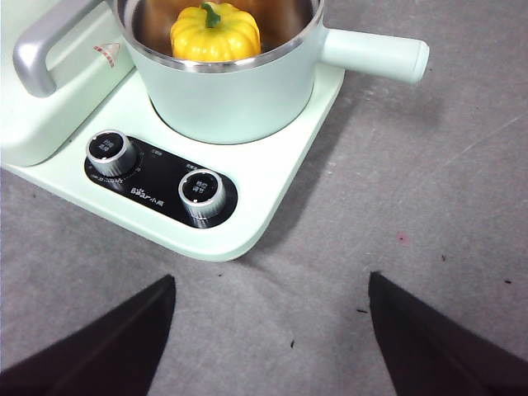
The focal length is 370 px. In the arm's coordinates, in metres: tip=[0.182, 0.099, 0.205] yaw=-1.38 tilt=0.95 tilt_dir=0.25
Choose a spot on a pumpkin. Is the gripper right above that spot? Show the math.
Pumpkin: at (216, 33)
Where the gripper would land: (290, 372)
Gap right in the picture ≈ -0.053 m
Gap up in the picture ≈ 0.242 m
Picture right, in the arm's axes = (cos(yaw), sin(yaw)) = (cos(-1.38), sin(-1.38)) = (0.190, -0.982)
Picture up, in the arm's axes = (-sin(yaw), cos(yaw)) = (0.982, 0.190)
Move = gap right · picture right + gap up · picture up = -0.053 · (0.190, -0.982) + 0.242 · (0.982, 0.190) = (0.228, 0.098) m
Target = tip + move = (0.182, 0.099) + (0.228, 0.098) = (0.410, 0.197) m
Distance to move = √(0.228² + 0.098²) = 0.248 m
Lined up (within 0.02 m)? 0.248 ≥ 0.02, so no
